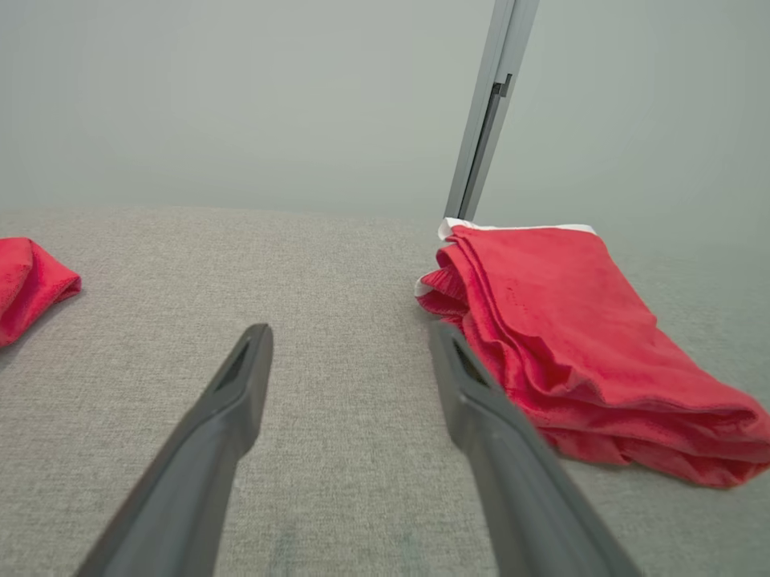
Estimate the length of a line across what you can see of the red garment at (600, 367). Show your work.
Physical size ≈ 19.4 cm
Edge pixels: (464, 226), (716, 487)
Size in pixels = √((716 − 464)² + (487 − 226)²) = 363 px
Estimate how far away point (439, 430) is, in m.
0.199
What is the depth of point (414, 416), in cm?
20.4
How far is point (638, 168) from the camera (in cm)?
73.2
